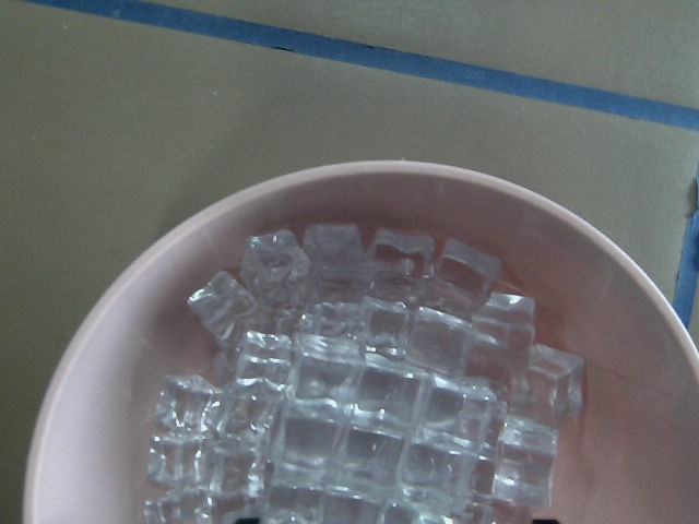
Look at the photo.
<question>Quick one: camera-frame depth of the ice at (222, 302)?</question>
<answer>18.6 cm</answer>
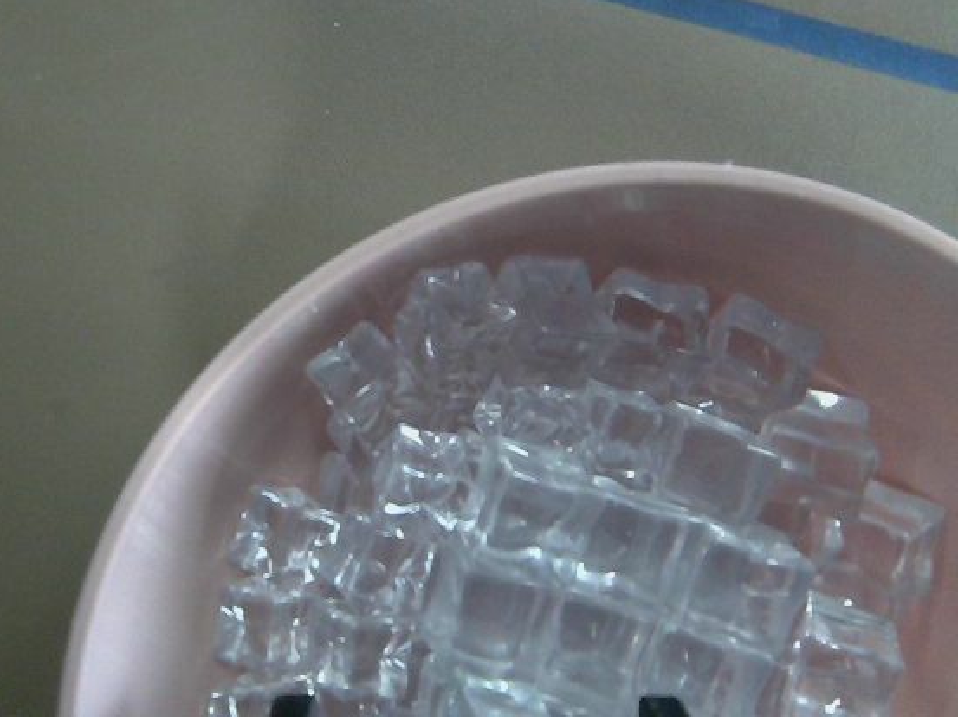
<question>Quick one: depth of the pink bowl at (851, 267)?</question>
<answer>15.3 cm</answer>
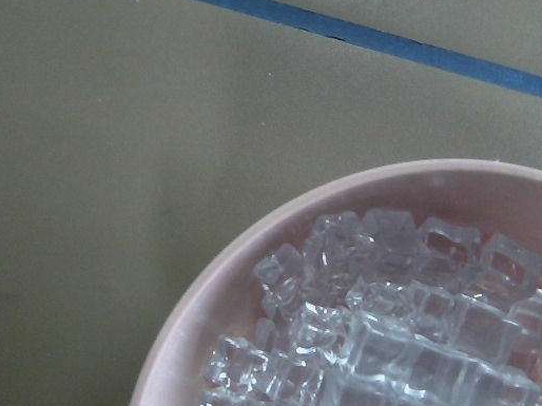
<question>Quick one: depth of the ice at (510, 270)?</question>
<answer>20.2 cm</answer>
